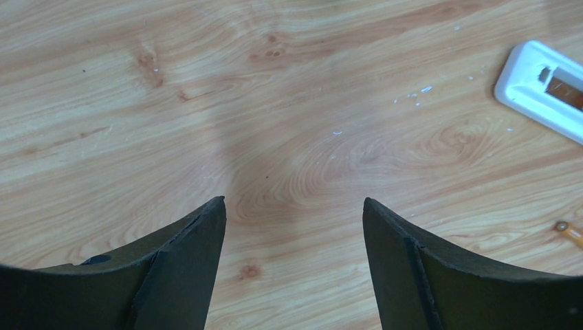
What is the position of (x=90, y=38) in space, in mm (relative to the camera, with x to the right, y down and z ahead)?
(-147, -93, 210)

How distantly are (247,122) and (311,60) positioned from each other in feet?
0.221

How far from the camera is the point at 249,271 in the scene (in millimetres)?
230

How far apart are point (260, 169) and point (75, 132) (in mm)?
136

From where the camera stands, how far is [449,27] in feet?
0.760

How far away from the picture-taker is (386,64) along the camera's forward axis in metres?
0.229

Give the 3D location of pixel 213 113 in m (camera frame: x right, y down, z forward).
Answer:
(-0.062, -0.040, 0.220)

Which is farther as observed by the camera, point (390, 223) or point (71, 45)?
point (71, 45)

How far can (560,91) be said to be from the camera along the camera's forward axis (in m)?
0.232

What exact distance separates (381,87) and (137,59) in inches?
7.20

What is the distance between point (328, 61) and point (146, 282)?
198mm

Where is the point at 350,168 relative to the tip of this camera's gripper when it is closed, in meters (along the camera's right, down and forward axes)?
(0.043, -0.017, 0.082)

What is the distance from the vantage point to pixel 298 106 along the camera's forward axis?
0.739ft

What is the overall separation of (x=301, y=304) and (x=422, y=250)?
0.176m

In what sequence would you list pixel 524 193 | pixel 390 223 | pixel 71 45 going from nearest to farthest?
pixel 390 223
pixel 71 45
pixel 524 193

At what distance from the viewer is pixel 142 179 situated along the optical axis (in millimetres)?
219

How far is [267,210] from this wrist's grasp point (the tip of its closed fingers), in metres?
0.083

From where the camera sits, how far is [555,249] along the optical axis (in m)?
0.251

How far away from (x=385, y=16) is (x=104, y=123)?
0.735 ft

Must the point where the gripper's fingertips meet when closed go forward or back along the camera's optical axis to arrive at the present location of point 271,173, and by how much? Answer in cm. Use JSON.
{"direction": "forward", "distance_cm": 7.7}

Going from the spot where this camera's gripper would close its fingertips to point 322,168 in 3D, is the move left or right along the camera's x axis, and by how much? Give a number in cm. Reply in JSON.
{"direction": "right", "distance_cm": 2.1}

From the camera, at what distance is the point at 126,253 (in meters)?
0.078

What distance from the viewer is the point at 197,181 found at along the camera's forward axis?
0.222m

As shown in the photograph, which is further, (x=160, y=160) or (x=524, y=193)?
(x=524, y=193)

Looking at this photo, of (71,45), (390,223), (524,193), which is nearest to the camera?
(390,223)

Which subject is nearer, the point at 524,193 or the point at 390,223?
the point at 390,223

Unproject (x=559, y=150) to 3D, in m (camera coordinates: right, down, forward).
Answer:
(0.220, -0.014, 0.246)
